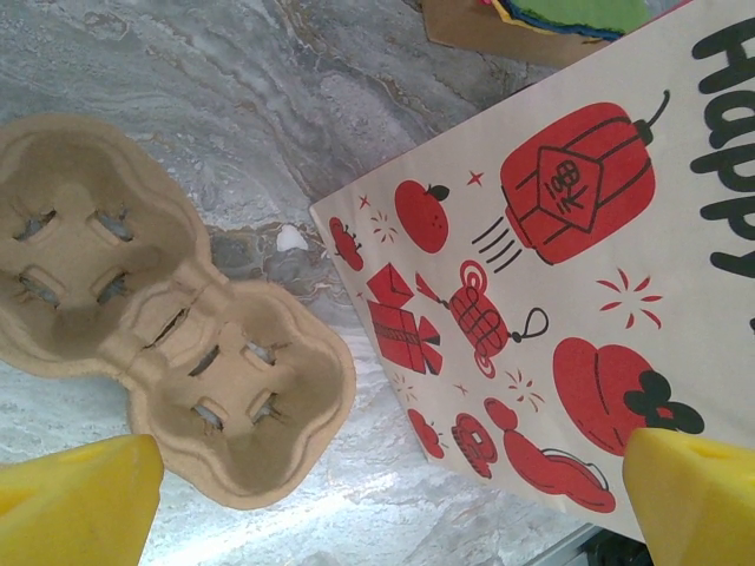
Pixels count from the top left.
Along the approach axis only, how far from the fingertips to the brown pulp insert?
0.154 m in the pointing direction.

right of the claw: the brown pulp insert? (yes/no)
no

